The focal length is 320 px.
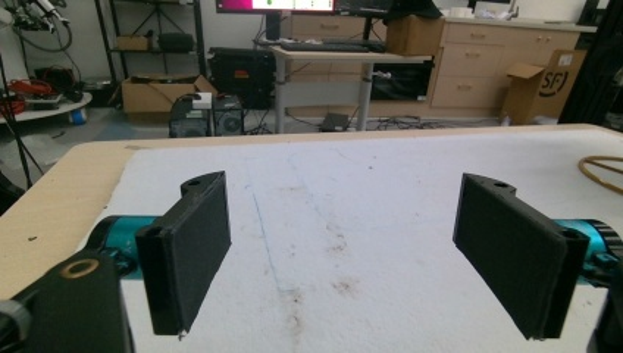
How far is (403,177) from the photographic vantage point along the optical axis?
36.9 cm

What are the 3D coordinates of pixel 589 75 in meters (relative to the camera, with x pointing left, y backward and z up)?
(-1.031, -1.175, 0.373)

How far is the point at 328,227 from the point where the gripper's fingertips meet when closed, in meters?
0.16

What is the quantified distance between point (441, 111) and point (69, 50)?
10.640 ft

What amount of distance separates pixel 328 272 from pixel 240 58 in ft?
8.90

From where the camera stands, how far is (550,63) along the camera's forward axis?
96.97 inches

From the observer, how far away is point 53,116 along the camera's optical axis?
237.9 centimetres

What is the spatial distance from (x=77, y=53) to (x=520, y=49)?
3813 mm

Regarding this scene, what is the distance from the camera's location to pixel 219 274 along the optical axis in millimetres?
218

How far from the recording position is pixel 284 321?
188 mm

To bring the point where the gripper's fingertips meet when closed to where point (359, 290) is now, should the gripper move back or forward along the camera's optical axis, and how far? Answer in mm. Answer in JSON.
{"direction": "forward", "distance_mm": 98}

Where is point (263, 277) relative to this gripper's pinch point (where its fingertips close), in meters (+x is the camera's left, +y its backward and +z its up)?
(0.042, -0.104, -0.061)

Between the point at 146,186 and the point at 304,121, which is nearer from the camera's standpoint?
the point at 146,186

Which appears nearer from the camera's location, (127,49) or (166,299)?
(166,299)

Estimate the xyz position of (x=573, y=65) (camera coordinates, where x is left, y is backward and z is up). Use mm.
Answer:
(-2066, -2496, 875)

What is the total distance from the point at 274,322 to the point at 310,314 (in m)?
0.02

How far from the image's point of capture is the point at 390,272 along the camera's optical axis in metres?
0.23

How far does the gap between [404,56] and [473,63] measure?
1648 mm

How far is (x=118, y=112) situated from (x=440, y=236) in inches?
114.63

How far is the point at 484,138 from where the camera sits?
0.51m

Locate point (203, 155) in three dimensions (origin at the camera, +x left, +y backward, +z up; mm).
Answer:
(132, -388, 26)

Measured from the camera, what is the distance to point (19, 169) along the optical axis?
162.8 cm

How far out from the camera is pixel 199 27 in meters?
2.69

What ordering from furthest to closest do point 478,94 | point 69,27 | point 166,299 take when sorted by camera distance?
point 478,94, point 69,27, point 166,299

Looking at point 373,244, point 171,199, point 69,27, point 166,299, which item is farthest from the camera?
point 69,27

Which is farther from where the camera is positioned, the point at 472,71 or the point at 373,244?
the point at 472,71

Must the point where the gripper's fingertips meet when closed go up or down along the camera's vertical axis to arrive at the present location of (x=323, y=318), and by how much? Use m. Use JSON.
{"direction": "down", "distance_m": 0.078}
